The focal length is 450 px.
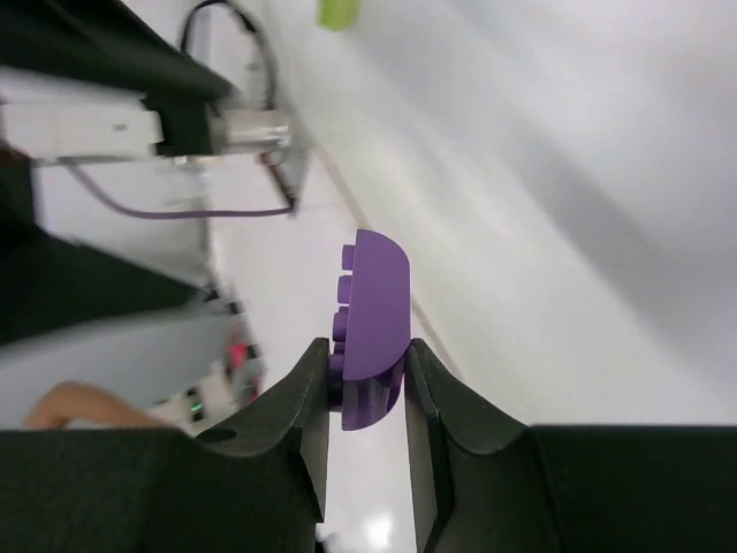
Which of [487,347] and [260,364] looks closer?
[487,347]

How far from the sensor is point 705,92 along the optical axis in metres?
0.205

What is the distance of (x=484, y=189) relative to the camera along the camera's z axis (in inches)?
12.95

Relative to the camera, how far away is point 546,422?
1.062 feet

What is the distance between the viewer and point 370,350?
0.126m

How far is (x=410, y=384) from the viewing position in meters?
0.116

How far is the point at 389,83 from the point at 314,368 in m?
0.342

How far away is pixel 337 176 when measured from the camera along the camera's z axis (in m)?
0.503

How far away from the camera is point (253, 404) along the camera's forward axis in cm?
9.1

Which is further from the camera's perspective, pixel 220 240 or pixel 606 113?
pixel 220 240

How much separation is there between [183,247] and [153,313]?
116.2cm

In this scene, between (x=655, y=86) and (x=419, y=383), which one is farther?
(x=655, y=86)

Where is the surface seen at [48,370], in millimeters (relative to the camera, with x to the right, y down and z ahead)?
(-954, 256, 1303)

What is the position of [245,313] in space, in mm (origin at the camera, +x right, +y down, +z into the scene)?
(-271, 65, 935)

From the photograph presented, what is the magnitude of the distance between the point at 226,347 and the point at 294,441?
104.2cm

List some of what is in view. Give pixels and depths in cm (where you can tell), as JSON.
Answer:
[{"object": "purple lego", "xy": [375, 324], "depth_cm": 13.2}, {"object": "lime green lego", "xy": [337, 13]}]

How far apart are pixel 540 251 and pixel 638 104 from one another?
0.336 ft

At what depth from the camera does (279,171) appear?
0.600 metres
